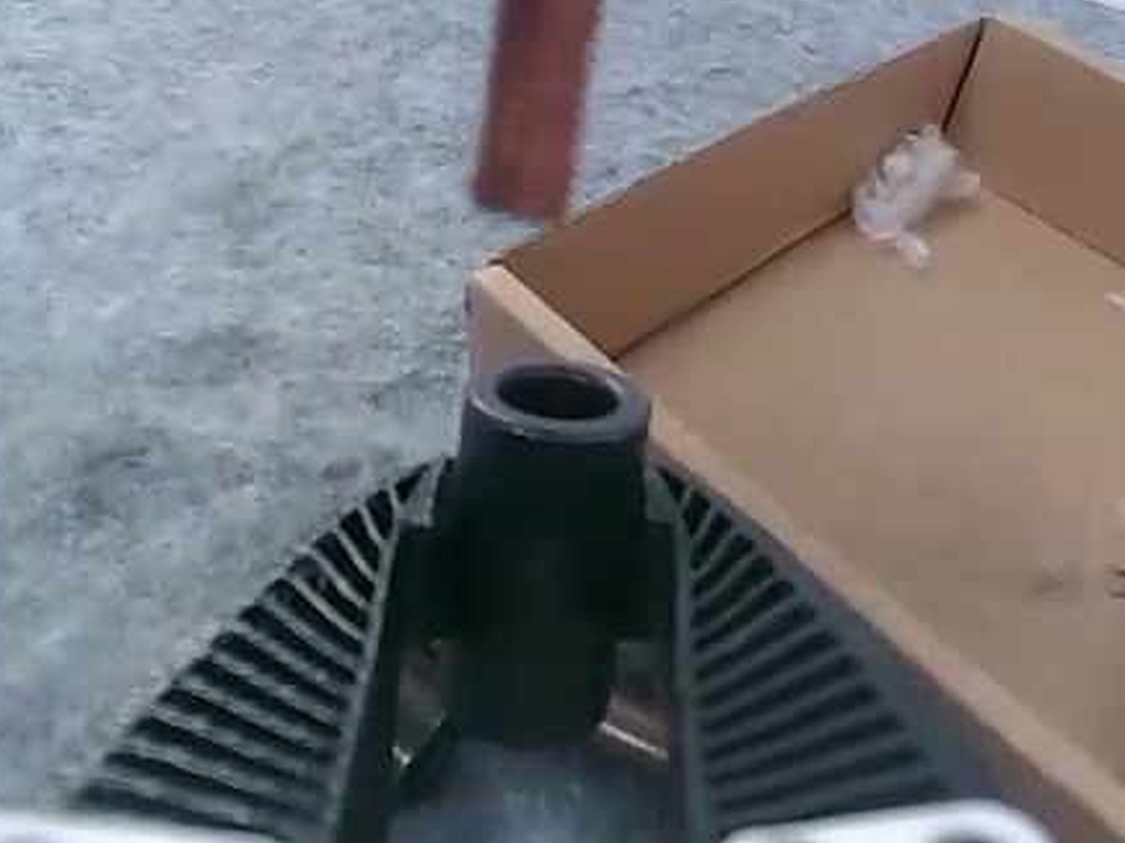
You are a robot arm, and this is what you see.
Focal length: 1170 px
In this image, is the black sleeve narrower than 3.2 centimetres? Yep
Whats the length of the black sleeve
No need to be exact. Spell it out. Four centimetres
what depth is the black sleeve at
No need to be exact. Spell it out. Eleven centimetres
